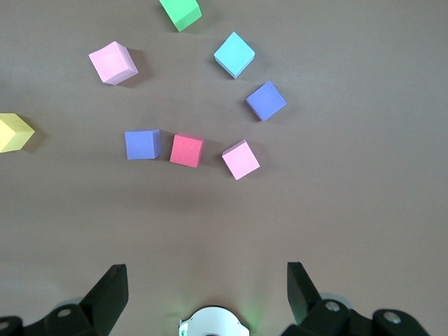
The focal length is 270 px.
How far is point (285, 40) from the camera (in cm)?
58.7
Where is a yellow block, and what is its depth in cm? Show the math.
Position in the image: (15, 131)
Edge pixels: (17, 115), (17, 150)
Span in pixels = 150 - 115 = 35 px
Actual span ~ 8.1 cm
Depth = focal length * actual span / span in pixels = 270 * 8.1 / 35 = 62.5 cm
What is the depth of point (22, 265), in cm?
71.5
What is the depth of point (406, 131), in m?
0.616
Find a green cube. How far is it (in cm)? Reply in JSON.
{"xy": [181, 13], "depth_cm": 52.7}
